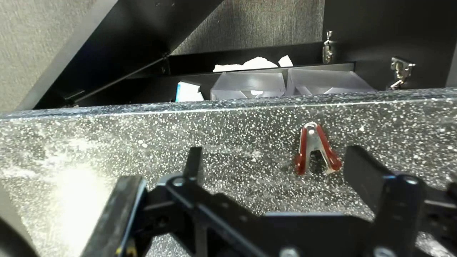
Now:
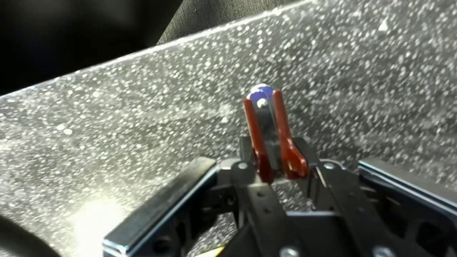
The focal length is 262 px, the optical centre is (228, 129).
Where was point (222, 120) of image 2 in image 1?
[252, 160]
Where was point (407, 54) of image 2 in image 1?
[373, 147]
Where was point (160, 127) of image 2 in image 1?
[209, 155]
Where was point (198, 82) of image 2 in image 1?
[243, 134]
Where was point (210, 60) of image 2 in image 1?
[255, 124]
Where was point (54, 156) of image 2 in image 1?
[128, 158]
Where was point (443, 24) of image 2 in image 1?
[396, 136]
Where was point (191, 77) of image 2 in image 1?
[240, 131]
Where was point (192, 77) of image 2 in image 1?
[240, 131]
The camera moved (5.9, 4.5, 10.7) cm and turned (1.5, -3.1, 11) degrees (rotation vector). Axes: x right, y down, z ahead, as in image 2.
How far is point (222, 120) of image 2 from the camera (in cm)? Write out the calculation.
In image 1: (252, 160)
Lens distortion: small
Without the rotation = (252, 160) rotated by (-1.5, 3.1, -11) degrees = (273, 161)
Parallax in x = 273 - 222 = 51 px
Pixels from centre = 273 - 228 = 45 px
Depth = (focal length * move right - pixels from centre * move ahead) / parallax = (262 * 5.9 - 45 * 10.7) / 51 = (1545.8 - 481.5) / 51 = 1064.3 / 51 = 20.9 cm
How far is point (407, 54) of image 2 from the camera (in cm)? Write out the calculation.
In image 1: (373, 147)
Lens distortion: small
Without the rotation = (373, 147) rotated by (-1.5, 3.1, -11) degrees = (394, 124)
Parallax in y = 124 - 54 = 70 px
Pixels from centre = 124 - 129 = -5 px
Depth = (focal length * move down - pixels from centre * move ahead) / parallax = (262 * 4.5 - (-5) * 10.7) / 70 = (1179 - (-53.5)) / 70 = 1232.5 / 70 = 17.6 cm
